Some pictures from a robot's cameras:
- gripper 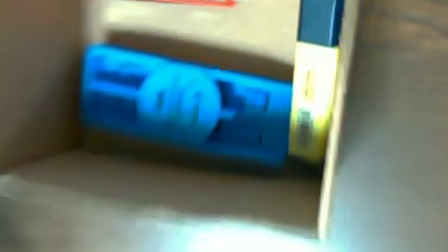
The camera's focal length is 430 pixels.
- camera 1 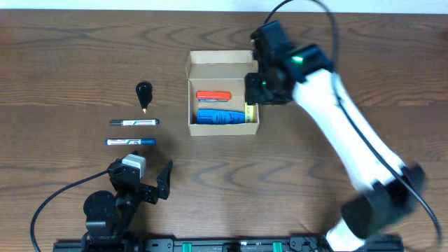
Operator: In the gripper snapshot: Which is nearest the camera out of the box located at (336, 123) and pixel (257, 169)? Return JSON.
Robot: {"answer": "box located at (336, 123)"}
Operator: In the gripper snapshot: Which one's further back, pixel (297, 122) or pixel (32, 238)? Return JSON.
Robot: {"answer": "pixel (32, 238)"}
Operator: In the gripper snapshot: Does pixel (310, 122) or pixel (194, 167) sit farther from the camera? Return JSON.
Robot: {"answer": "pixel (194, 167)"}
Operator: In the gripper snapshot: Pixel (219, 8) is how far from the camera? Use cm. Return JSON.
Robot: {"answer_cm": 28.8}
